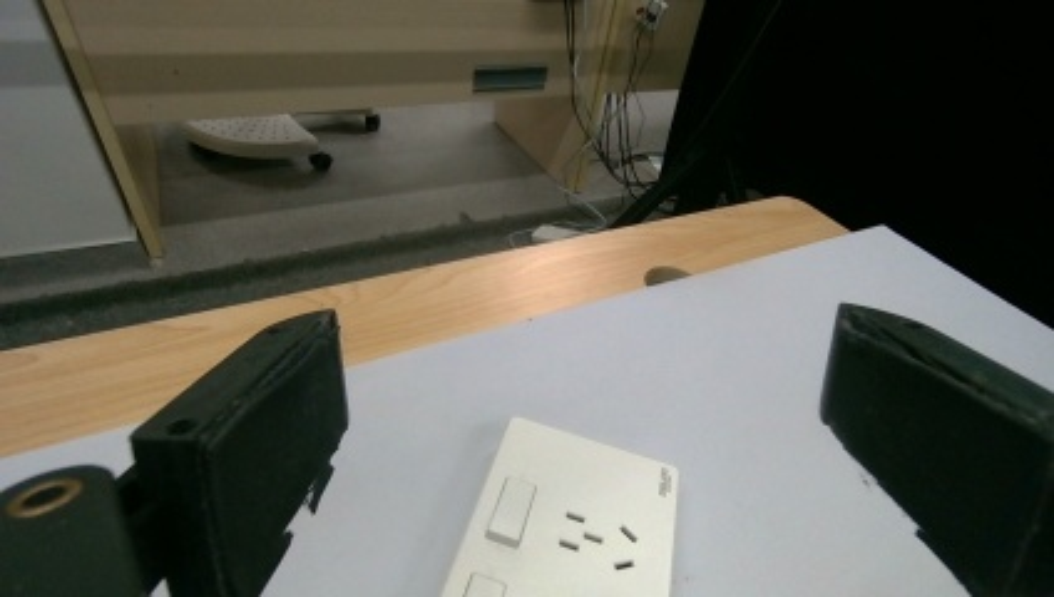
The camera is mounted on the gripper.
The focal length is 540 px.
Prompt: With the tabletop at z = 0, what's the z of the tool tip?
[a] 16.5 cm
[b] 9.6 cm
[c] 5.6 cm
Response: a

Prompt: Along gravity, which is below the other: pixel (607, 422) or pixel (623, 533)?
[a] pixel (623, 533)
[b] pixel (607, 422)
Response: b

